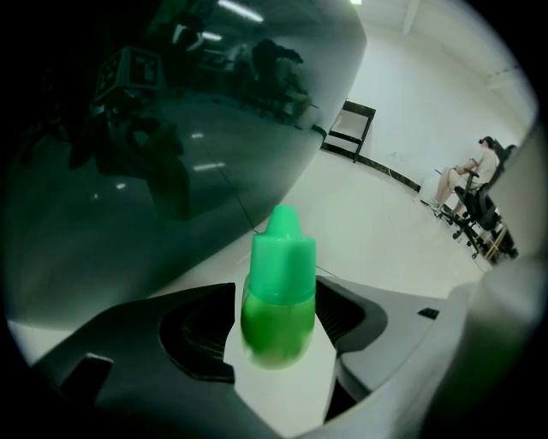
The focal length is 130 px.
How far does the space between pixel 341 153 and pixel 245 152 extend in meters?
2.45

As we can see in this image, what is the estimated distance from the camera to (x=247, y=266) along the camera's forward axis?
24.0 cm

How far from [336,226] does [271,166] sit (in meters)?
0.30

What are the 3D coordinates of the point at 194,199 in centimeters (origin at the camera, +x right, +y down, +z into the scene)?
(-9.2, -2.2, 13.5)

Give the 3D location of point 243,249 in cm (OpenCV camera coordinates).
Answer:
(-6.6, 6.8, 26.7)

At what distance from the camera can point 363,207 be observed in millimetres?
537

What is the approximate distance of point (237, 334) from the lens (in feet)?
0.48

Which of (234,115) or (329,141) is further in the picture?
(329,141)

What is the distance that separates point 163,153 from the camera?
0.08 m

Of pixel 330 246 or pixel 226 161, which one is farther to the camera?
pixel 330 246

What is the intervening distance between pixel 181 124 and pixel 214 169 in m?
0.06

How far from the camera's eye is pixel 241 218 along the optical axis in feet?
0.78

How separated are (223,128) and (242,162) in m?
0.05

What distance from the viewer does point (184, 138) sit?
85mm

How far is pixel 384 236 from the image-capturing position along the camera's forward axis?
390 millimetres

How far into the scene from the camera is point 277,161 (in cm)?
20.4

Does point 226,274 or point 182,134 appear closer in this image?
point 182,134

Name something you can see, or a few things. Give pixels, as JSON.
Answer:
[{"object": "green cleaner bottle", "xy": [278, 295]}, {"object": "seated person", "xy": [470, 171]}]
